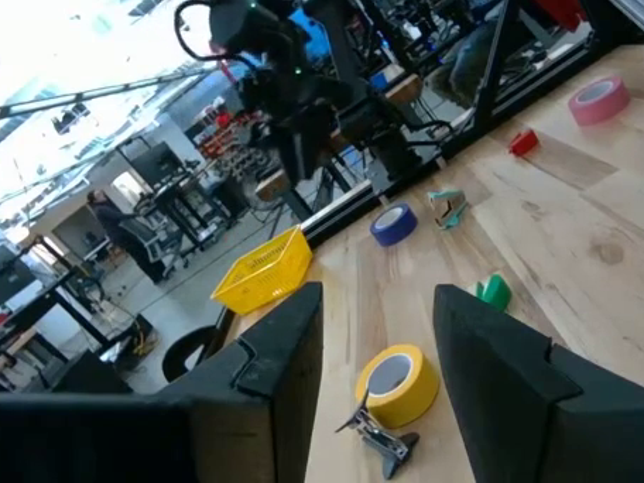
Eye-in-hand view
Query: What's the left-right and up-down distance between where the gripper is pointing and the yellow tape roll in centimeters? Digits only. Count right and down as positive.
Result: (3.1, 16.7)
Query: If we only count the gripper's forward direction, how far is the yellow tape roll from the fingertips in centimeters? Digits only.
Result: 19.5
